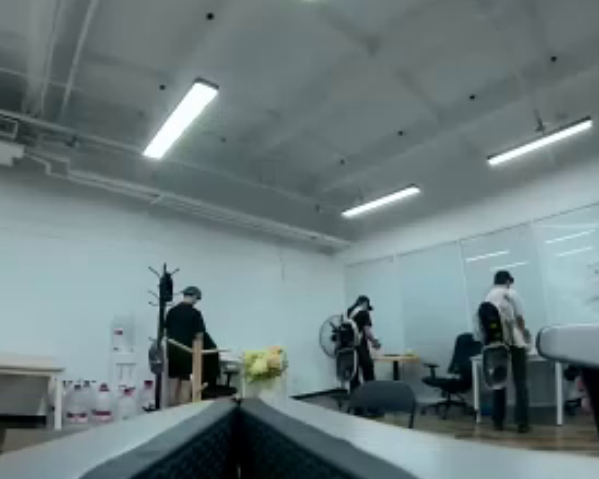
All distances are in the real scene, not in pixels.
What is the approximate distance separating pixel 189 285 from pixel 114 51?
2.914 meters

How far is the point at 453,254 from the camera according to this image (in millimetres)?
4935

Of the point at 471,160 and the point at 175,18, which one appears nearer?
the point at 175,18

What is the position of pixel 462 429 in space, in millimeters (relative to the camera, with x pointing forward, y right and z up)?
(3114, 1753, -1943)

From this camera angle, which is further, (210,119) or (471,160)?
(471,160)

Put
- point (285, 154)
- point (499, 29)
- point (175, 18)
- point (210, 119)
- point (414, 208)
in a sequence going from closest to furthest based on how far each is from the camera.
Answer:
point (175, 18), point (499, 29), point (210, 119), point (285, 154), point (414, 208)

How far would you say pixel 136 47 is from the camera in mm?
2540

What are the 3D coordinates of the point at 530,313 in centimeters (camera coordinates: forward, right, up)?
(401.2, 304.4, -95.2)

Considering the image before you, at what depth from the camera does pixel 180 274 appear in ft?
13.420

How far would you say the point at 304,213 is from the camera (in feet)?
19.248

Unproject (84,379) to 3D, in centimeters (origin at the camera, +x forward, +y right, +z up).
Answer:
(293.5, -227.8, -156.5)

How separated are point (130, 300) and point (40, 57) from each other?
2770 millimetres

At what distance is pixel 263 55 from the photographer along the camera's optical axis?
299.9 cm

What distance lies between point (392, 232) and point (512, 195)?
199.8 centimetres

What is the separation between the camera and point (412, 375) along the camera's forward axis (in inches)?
187.95

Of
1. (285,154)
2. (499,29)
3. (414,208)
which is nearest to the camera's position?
(499,29)

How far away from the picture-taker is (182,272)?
13.504ft

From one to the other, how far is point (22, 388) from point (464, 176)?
255.65 inches

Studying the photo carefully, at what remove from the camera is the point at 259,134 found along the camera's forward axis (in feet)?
14.133

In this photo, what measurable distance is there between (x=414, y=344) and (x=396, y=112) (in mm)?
3371

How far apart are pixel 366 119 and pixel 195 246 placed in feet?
9.314

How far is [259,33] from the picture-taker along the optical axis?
8.928 ft

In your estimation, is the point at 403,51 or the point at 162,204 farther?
the point at 162,204
